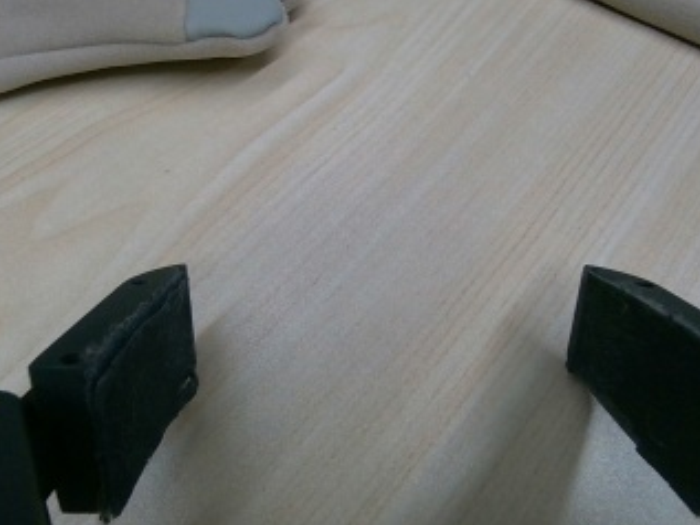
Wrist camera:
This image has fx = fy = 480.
Prompt: Tell me the distance from the camera to pixel (566, 437). Answer in inches. Reply in plain English.
Response: The photo places pixel (566, 437) at a depth of 3.9 inches.

Prompt: Please report the distance between the lens and pixel (131, 468). Answer in inches. Reply in plain English.
Response: The distance between the lens and pixel (131, 468) is 2.6 inches.

Prompt: Where along the depth axis is pixel (62, 484), counting from the camera (inches)? Reply in plain English.
Response: In camera coordinates, pixel (62, 484) has a depth of 2.4 inches.

Prompt: Quick one: depth of pixel (531, 164) (inches)? Reply in plain English.
Response: The estimated depth of pixel (531, 164) from the camera is 5.2 inches.

Prompt: Give the depth of pixel (656, 382) relative to the camera. Answer in inches. Reply in plain English.
Response: The z-distance from the camera to pixel (656, 382) is 2.9 inches.

Prompt: Report the depth value at pixel (376, 424). Answer in inches. Reply in plain English.
Response: The camera sees pixel (376, 424) at a depth of 3.9 inches.

